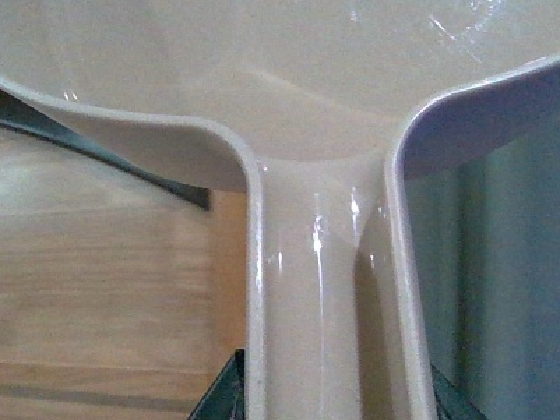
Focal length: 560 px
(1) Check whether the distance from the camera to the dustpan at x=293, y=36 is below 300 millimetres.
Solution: Yes
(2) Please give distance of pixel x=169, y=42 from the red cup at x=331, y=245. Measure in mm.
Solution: No red cup visible
